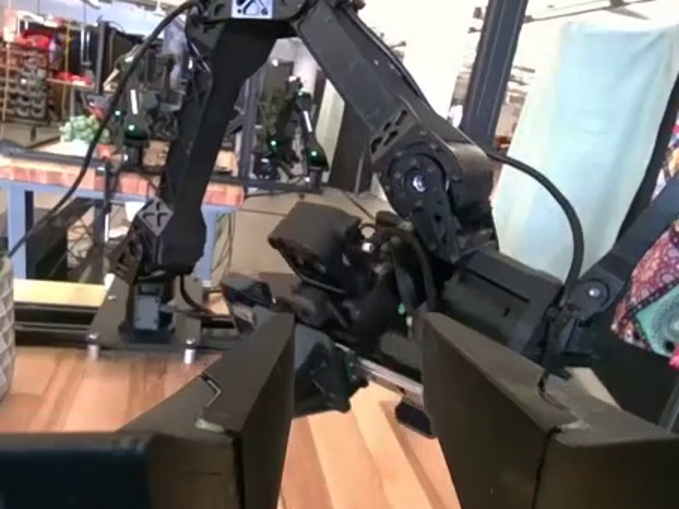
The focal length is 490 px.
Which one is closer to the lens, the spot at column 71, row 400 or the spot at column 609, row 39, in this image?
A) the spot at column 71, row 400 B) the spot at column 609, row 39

A)

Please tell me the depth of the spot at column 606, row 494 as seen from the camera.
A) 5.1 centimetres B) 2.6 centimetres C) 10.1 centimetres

A)

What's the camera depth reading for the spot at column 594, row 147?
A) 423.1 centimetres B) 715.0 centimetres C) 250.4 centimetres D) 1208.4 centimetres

C)

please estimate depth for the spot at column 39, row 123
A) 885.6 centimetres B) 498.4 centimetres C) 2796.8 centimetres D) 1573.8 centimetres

B)

